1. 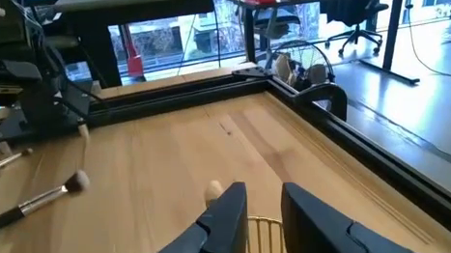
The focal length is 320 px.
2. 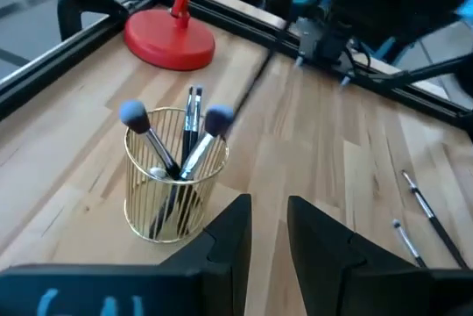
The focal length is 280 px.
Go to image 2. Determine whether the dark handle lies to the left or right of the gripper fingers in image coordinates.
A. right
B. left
A

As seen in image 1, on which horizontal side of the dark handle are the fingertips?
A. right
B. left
A

